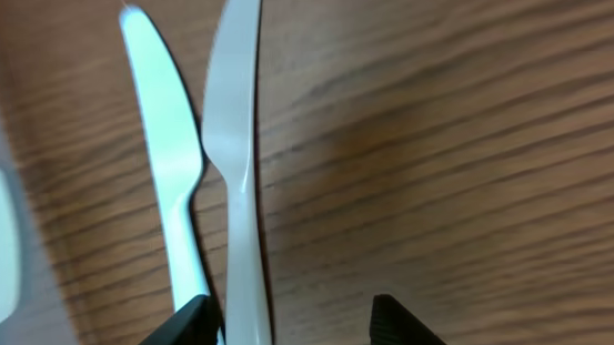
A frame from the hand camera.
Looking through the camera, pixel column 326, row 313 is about 6.5 inches away.
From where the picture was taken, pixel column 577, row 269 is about 6.2 inches away.
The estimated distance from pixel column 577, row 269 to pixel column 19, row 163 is 10.0 inches.
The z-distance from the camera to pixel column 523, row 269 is 6.2 inches.
